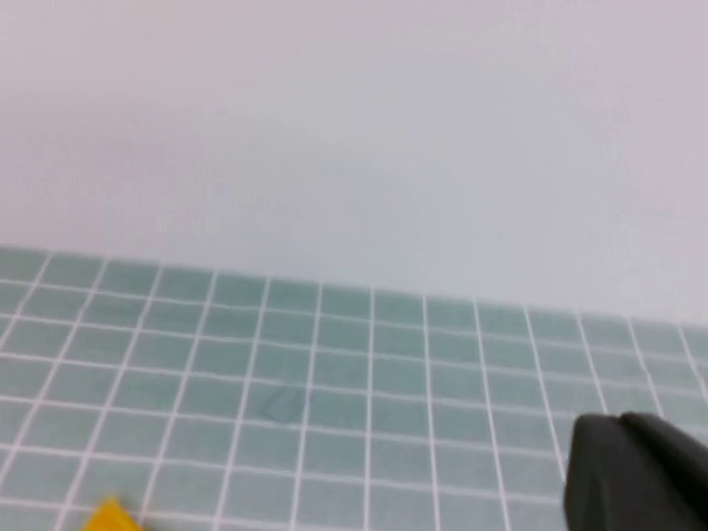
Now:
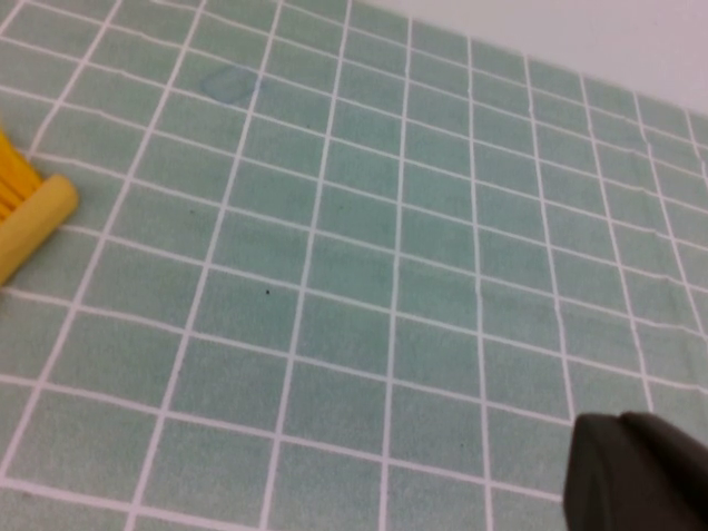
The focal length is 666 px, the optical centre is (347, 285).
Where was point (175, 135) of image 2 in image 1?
[248, 466]
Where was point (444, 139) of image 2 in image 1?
[465, 413]
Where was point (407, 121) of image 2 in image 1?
[432, 402]
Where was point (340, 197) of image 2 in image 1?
[384, 495]
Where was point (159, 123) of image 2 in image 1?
[235, 458]
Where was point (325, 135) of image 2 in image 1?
[366, 433]
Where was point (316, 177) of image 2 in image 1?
[363, 478]
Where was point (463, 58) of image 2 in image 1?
[472, 326]
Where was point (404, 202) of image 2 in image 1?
[439, 486]
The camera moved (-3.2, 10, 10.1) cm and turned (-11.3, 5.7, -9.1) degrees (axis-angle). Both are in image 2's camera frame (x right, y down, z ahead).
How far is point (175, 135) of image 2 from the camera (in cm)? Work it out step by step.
Match in image 1: (248, 466)
Lens distortion: small
Without the rotation = (248, 466) rotated by (11.3, -5.7, 9.1) degrees = (166, 310)
Disparity in y = 310 - 135 = 175 px
Pixels from centre = 310 - 285 = 25 px
Depth = (focal length * move down - pixels from centre * move ahead) / disparity = (666 * 10 - 25 * 10.1) / 175 = (6660 - 252.5) / 175 = 6407.5 / 175 = 36.6 cm
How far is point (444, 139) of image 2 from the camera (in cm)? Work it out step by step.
Match in image 1: (465, 413)
Lens distortion: small
Without the rotation = (465, 413) rotated by (11.3, -5.7, 9.1) degrees = (385, 291)
Disparity in y = 291 - 139 = 152 px
Pixels from centre = 291 - 285 = 6 px
Depth = (focal length * move down - pixels from centre * move ahead) / disparity = (666 * 10 - 6 * 10.1) / 152 = (6660 - 60.6) / 152 = 6599.4 / 152 = 43.4 cm
